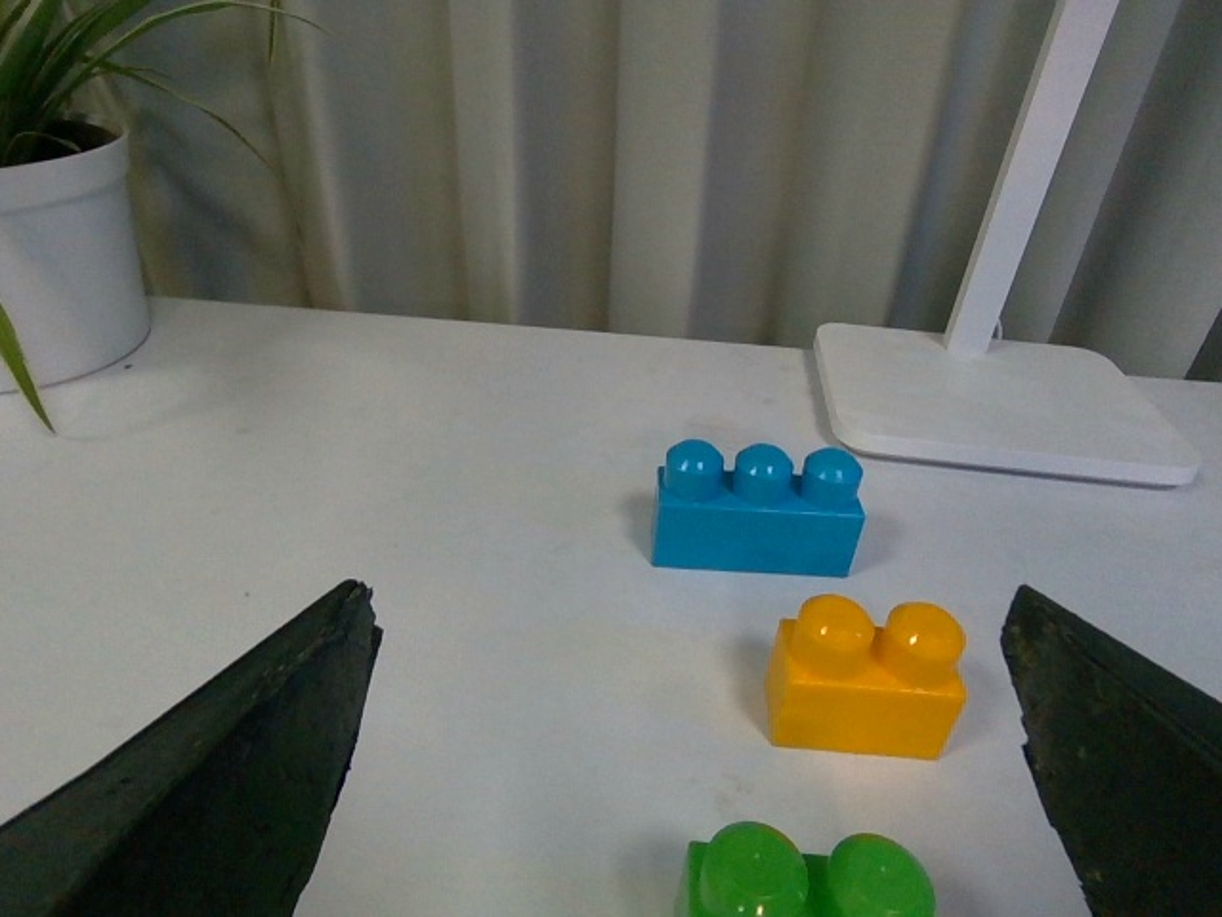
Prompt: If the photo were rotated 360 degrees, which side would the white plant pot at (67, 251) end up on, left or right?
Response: left

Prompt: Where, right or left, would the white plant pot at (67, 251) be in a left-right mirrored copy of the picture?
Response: right

